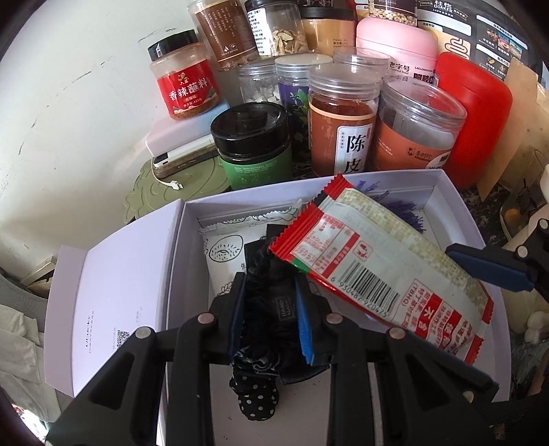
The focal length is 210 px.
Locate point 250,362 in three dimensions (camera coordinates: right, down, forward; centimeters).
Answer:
(-1.1, 7.7, 9.6)

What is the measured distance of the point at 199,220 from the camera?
0.543ft

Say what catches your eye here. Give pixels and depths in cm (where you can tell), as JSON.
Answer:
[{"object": "open white box", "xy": [456, 205]}, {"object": "red container", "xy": [477, 113]}, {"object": "power bank", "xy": [182, 151], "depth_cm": 25.0}, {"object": "box lid", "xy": [116, 295], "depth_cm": 13.1}, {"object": "white printed sachet", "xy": [229, 250], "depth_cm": 13.6}, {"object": "orange-powder jar", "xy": [341, 126], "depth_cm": 14.7}]

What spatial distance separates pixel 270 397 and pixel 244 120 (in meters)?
0.21

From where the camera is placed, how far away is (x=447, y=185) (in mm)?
132

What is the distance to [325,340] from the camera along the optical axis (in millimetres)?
68

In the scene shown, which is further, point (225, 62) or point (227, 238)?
point (225, 62)

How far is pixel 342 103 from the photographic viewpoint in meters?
0.14

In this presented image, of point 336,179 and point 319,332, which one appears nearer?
point 319,332

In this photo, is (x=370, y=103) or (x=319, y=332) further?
(x=370, y=103)

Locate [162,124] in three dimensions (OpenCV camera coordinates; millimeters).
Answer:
(-149, -133, 239)

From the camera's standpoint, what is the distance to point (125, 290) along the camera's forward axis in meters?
0.13

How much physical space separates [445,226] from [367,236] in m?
0.12

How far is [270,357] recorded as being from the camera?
3.79 inches

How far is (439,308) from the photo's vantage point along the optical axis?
0.07 meters

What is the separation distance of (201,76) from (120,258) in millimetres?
210

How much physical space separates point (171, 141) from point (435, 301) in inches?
11.81

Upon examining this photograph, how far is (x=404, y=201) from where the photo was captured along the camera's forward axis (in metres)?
0.17
